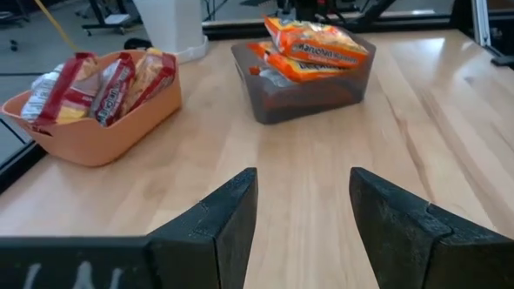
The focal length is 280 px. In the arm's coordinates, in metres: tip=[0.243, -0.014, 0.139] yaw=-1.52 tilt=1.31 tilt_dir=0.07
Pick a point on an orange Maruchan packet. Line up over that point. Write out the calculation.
Orange Maruchan packet: pixel (311, 42)
Going straight down, the gripper lands: below the image
Error right in the image ≈ 0.028 m
Error up in the image ≈ 0.295 m
Image right, in the arm's axes = (cos(yaw), sin(yaw)) = (cos(-1.52), sin(-1.52)) = (0.051, -0.999)
Image up, in the arm's axes = (-sin(yaw), cos(yaw)) = (0.999, 0.051)
Move = error right · image right + error up · image up = 0.028 · (0.051, -0.999) + 0.295 · (0.999, 0.051) = (0.296, -0.013) m
Goal = tip + move = (0.243, -0.014) + (0.296, -0.013) = (0.539, -0.027) m
Length of the move = √(0.296² + (-0.013)²) = 0.296 m
Lined up before the move (within 0.02 m)? 0.296 ≥ 0.02, so no
